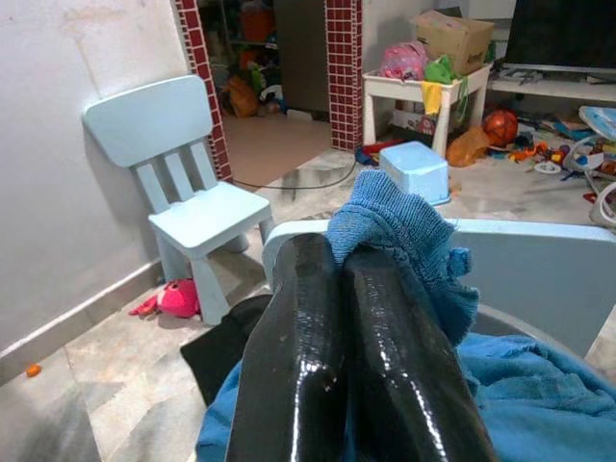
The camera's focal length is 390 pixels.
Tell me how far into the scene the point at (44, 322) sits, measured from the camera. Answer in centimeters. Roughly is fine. 113 centimetres from the camera.
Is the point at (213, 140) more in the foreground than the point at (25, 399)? nope
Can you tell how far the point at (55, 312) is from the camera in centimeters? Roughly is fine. Roughly 115 centimetres from the viewpoint.
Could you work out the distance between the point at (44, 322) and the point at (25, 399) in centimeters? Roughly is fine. It comes to 20 centimetres.
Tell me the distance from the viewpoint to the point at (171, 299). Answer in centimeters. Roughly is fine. I'd say 119 centimetres.
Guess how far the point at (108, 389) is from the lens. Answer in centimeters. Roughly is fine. 105 centimetres from the camera.
